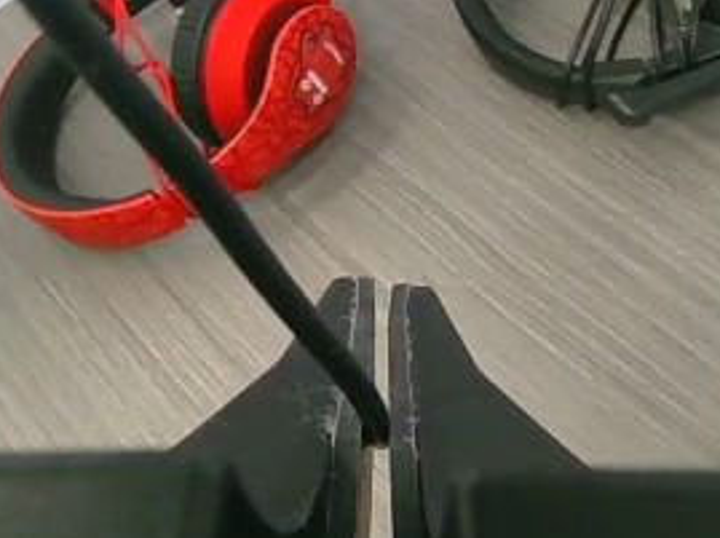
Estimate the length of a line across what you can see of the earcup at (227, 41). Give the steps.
Physical size ≈ 4.4 cm
Edge pixels: (183, 14), (265, 64)
Apparent size = √((265 - 183)² + (64 - 14)²) = 96 px
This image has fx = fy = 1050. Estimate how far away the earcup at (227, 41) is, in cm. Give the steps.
Depth = focal length · physical size / apparent size = 1050 · 4.4 / 96 = 48.1 cm
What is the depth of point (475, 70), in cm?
52.2
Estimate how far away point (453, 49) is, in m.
0.534
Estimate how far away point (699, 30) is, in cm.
45.3
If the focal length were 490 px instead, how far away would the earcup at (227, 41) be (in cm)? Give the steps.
Depth = focal length · physical size / apparent size = 490 · 4.4 / 96 = 22.5 cm
